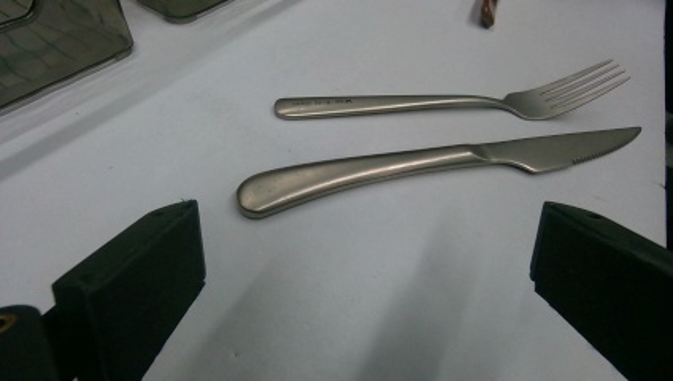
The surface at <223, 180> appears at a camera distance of 14.2 centimetres.
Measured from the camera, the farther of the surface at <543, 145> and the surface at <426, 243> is the surface at <543, 145>.
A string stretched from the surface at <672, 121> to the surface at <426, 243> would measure 20.7 centimetres.
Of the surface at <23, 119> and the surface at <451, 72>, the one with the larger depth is the surface at <451, 72>.
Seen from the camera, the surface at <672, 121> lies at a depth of 22.0 centimetres.
